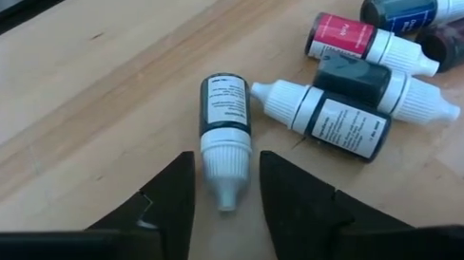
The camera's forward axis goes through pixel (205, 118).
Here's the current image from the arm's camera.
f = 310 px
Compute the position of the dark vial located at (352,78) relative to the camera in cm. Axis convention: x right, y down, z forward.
[5.2, -1.3, 10.7]
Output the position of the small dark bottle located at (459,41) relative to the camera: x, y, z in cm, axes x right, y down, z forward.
[9.5, -2.7, 11.3]
